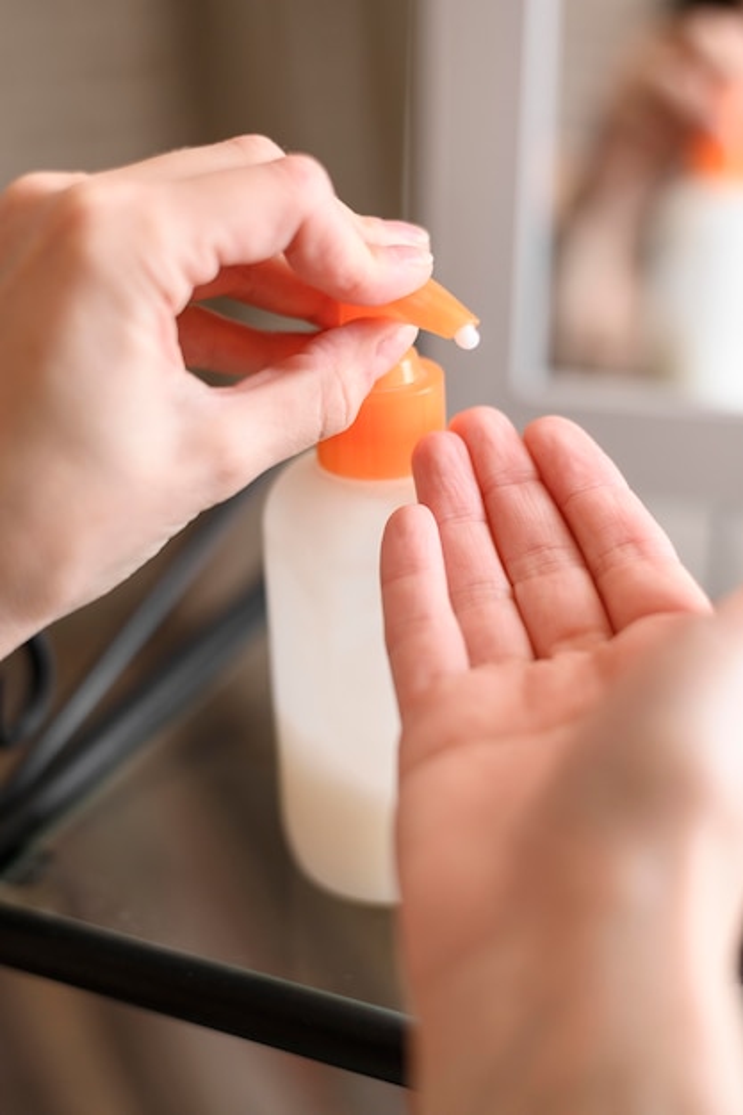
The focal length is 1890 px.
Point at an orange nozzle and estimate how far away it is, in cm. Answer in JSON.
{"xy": [424, 314], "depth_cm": 46.8}
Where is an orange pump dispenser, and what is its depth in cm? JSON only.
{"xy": [344, 613], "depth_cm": 50.8}
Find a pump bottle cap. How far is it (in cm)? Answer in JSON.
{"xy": [400, 390], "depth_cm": 48.4}
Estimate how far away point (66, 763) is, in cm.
60.6
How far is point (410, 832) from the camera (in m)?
0.40
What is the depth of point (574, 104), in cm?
64.4
